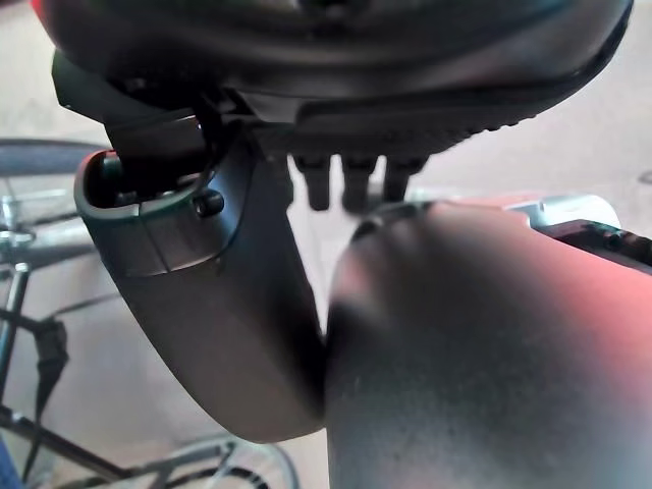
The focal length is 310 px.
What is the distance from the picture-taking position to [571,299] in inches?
2.71

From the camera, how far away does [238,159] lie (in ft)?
0.20

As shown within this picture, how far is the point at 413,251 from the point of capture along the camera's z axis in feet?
0.31

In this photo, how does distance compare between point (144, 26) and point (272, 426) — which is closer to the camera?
point (144, 26)

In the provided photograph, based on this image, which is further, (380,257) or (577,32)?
(380,257)

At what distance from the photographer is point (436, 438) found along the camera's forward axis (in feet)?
0.20

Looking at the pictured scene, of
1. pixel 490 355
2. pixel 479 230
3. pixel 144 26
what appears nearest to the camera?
pixel 144 26

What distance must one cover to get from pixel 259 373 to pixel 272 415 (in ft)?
0.06

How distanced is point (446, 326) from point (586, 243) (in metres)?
0.07

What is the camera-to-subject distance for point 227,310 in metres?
0.07

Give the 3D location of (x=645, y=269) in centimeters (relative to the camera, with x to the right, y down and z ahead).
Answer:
(9.5, 0.4, 9.0)

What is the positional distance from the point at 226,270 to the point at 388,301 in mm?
46

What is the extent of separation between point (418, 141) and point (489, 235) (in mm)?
36

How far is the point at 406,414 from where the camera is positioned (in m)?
0.07

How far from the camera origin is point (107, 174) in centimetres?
6.4

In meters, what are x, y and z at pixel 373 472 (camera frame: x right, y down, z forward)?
(0.010, 0.046, 0.066)

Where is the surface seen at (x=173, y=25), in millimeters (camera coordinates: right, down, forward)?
(-22, -33, 44)

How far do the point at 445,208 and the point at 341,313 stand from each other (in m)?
0.05

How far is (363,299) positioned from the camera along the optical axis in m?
0.09

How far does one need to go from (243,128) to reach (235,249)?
0.97 inches

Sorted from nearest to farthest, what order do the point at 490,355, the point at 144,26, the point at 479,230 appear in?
the point at 144,26 < the point at 490,355 < the point at 479,230

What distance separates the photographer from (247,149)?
0.206 ft

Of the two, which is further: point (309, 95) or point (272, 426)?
point (272, 426)
